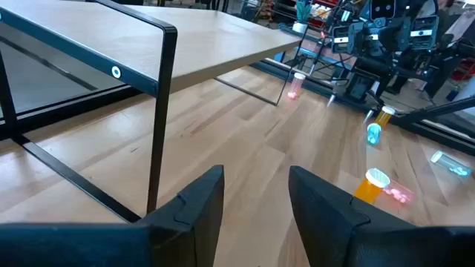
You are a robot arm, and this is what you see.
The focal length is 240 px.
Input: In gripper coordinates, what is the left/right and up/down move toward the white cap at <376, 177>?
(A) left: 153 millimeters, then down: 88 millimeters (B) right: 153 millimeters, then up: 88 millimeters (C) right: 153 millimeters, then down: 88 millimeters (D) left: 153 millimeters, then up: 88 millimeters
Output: C
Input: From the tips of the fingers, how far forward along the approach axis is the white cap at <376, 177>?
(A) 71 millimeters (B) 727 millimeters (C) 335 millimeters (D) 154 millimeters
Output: D
